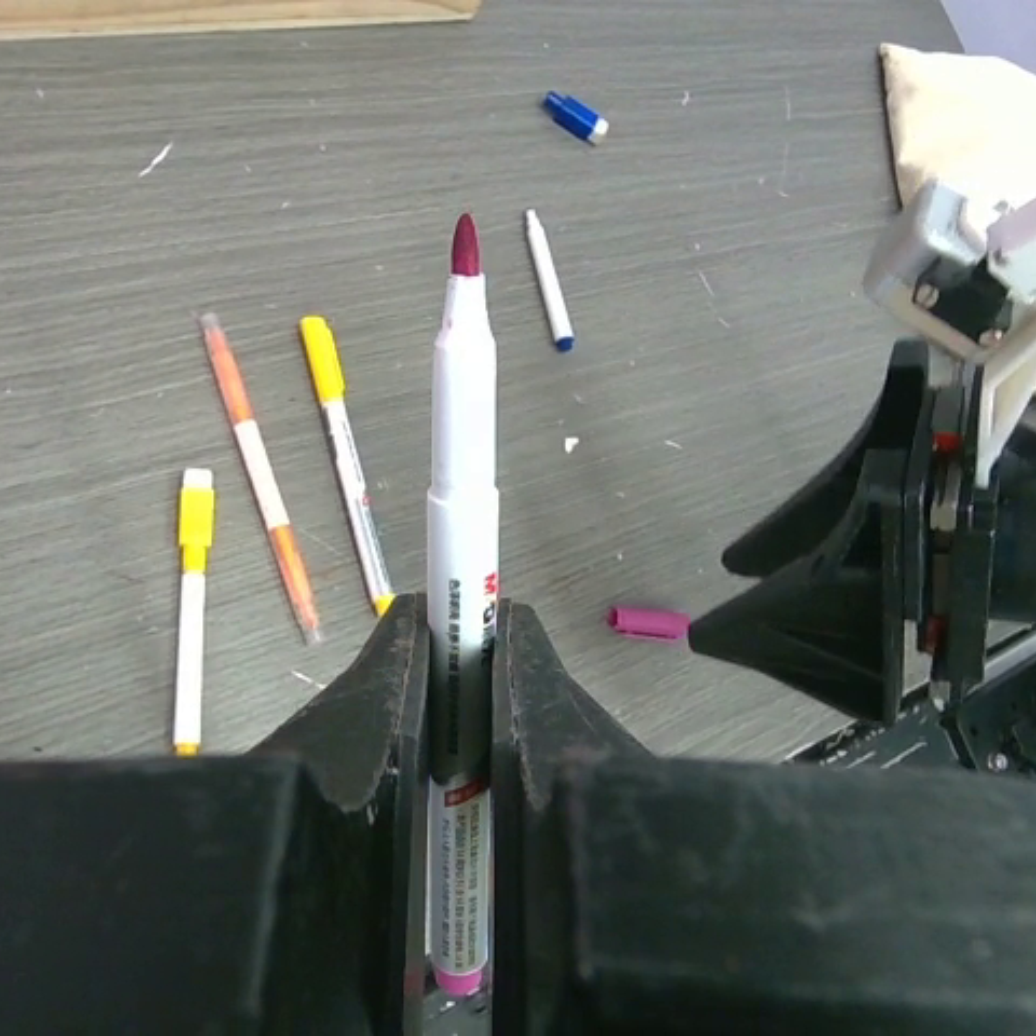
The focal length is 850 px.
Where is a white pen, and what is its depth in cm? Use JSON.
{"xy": [462, 497], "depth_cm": 11.3}
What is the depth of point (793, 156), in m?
0.57
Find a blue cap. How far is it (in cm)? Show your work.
Location: (568, 113)
Edges: (546, 96), (604, 137)
Apparent span = √((604 − 546)² + (137 − 96)²) = 71 px
Physical span ≈ 4.1 cm
Depth = focal length × physical span / apparent span = 850 × 4.1 / 71 = 49.1 cm
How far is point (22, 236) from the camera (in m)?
0.36
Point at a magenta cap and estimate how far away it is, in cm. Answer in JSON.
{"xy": [650, 624], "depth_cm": 41.9}
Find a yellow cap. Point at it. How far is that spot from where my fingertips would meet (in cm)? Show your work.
Where the fingertips would meet: pixel (454, 618), depth ≈ 14.9 cm
Yellow cap: pixel (320, 346), depth ≈ 38.6 cm
Ahead = object depth − fingertip depth = 38.6 − 14.9 = 23.7 cm
Right of the fingertips ≈ -6.5 cm
Down from the fingertips ≈ -9.7 cm
Total distance = √(ahead² + right² + down²) = √(23.7² + (-6.5)² + (-9.7)²) = 26.4 cm
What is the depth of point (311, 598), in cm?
36.2
